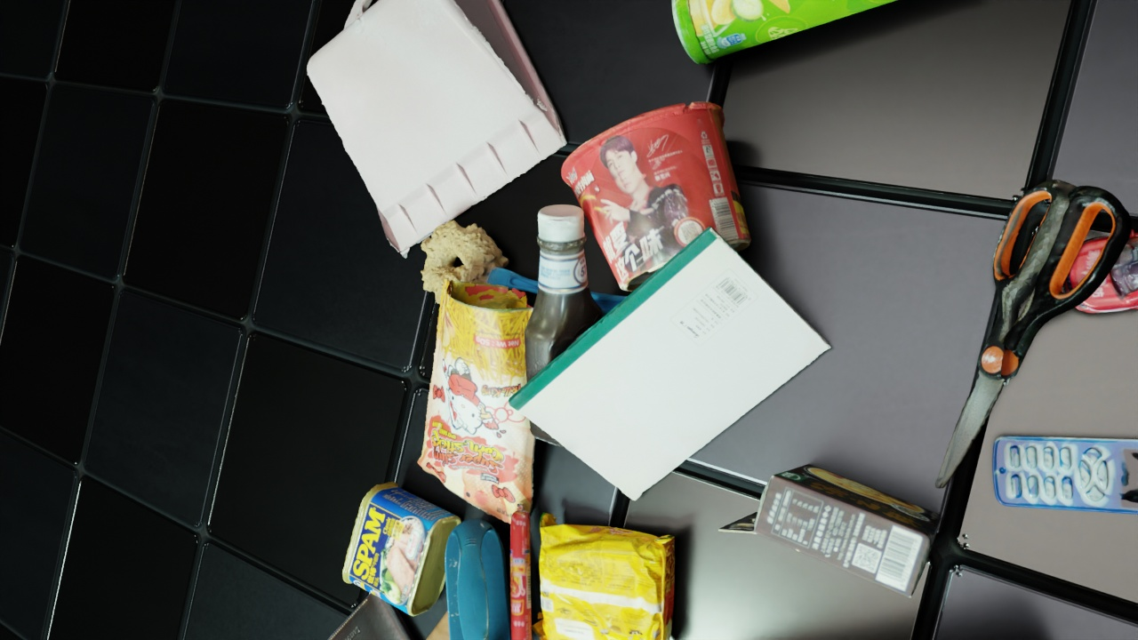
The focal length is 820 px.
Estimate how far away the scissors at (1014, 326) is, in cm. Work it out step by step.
Edge pixels: (1105, 190), (936, 487)
True span across the view: about 23.0 cm
Span in pixels = sqrt((1105 - 936)^2 + (487 - 190)^2) = 342 px
Depth = focal length * true span / span in pixels = 820 * 23.0 / 342 = 55.1 cm
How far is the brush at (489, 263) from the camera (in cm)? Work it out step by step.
Edge pixels: (422, 285), (623, 296)
True span across the view: about 18.5 cm
Span in pixels = sqrt((623 - 422)^2 + (296 - 285)^2) = 201 px
Depth = focal length * true span / span in pixels = 820 * 18.5 / 201 = 75.5 cm
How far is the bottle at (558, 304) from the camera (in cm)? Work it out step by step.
Edge pixels: (549, 205), (531, 382)
True span across the view: about 14.5 cm
Span in pixels = sqrt((549 - 531)^2 + (382 - 205)^2) = 178 px
Depth = focal length * true span / span in pixels = 820 * 14.5 / 178 = 66.8 cm
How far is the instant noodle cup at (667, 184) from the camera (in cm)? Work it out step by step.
Edge pixels: (560, 175), (723, 115)
True span across the view: about 13.7 cm
Span in pixels = sqrt((723 - 560)^2 + (175 - 115)^2) = 174 px
Depth = focal length * true span / span in pixels = 820 * 13.7 / 174 = 64.6 cm
